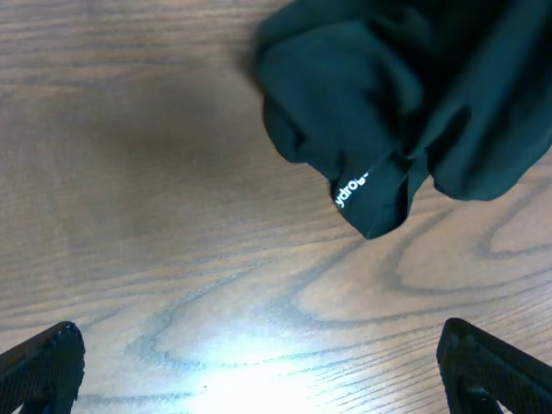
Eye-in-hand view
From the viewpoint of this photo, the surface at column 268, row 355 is 0.298 m away.
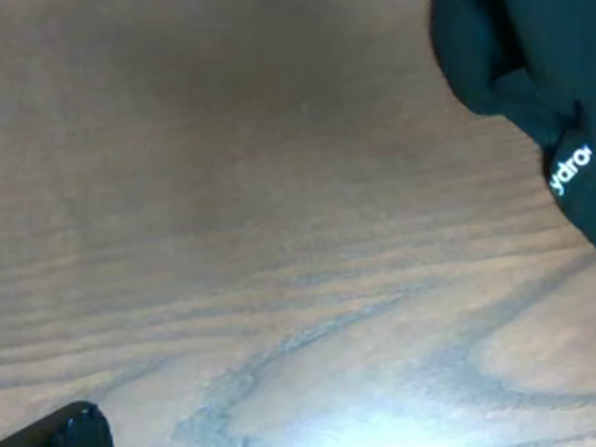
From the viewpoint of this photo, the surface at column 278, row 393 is 0.299 m away.
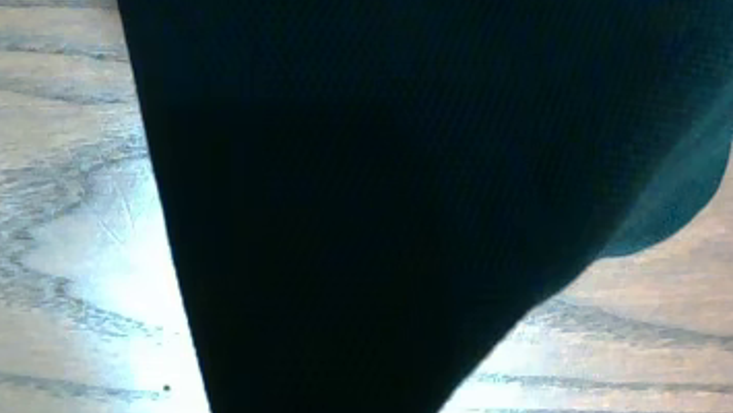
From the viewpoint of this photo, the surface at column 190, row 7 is 0.128 m away.
